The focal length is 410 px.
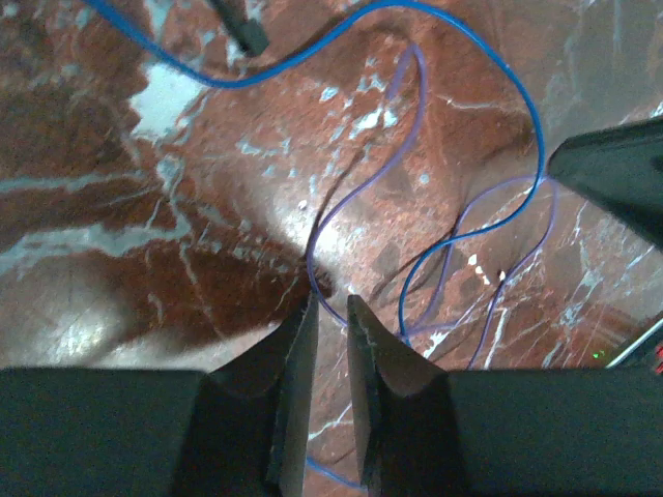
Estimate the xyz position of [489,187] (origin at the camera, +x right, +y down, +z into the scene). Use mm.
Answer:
(69, -27, 178)

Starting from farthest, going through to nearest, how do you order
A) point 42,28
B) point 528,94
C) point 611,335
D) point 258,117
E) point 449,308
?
1. point 611,335
2. point 449,308
3. point 528,94
4. point 258,117
5. point 42,28

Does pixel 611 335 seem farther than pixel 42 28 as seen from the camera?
Yes

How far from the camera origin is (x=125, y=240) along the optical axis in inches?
4.27

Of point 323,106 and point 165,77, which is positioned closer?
point 165,77

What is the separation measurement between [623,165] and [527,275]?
3.53 inches

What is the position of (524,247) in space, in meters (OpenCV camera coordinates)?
(0.101, -0.001, 0.212)

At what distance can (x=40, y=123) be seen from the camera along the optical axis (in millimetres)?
89

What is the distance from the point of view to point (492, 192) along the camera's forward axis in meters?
0.18

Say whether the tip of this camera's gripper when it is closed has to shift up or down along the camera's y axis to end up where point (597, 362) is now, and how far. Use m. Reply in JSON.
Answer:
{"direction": "down", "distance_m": 0.080}

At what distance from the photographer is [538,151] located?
0.608 ft

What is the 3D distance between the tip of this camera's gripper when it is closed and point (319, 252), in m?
0.02

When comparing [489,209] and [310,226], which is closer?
[310,226]

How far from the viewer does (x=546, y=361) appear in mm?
288

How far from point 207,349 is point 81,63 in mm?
90

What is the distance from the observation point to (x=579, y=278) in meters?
0.26

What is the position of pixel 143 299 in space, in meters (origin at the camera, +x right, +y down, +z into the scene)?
(-0.055, 0.015, 0.118)

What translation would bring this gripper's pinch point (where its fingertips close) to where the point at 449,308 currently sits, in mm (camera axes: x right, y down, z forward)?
(63, 11, 49)

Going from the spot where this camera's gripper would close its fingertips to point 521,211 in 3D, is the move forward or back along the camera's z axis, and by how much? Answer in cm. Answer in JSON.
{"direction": "forward", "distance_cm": 4.5}

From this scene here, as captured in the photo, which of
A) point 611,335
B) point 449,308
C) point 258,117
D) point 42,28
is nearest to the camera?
point 42,28

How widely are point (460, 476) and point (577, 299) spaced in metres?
0.29

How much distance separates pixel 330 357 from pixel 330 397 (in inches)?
0.91

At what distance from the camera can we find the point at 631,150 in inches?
5.70

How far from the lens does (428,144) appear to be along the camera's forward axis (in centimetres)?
14.9

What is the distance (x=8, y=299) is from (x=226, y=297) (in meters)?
0.06

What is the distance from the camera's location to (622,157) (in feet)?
0.48
